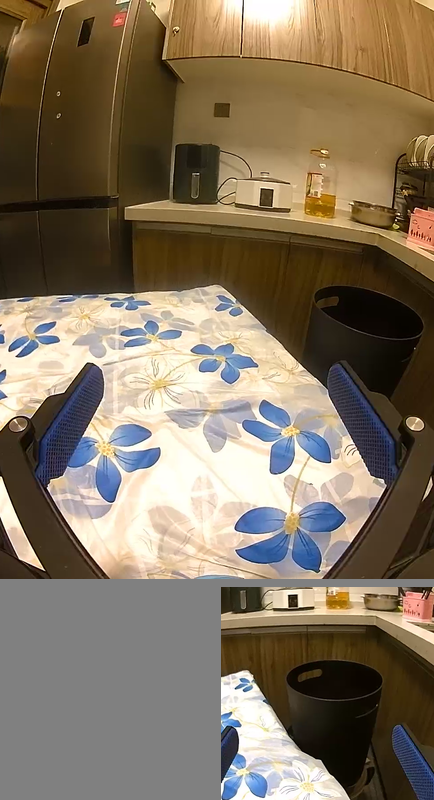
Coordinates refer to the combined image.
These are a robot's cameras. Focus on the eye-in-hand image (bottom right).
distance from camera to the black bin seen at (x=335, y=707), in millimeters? ~377 mm
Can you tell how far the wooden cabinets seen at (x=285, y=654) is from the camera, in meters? ~1.019 m
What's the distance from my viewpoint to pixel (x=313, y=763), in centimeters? ~34.0 cm
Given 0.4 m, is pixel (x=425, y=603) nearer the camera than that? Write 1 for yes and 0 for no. 0
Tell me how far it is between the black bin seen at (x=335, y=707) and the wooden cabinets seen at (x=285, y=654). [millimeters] ~720 mm
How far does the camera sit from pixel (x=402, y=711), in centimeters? ~70.4 cm
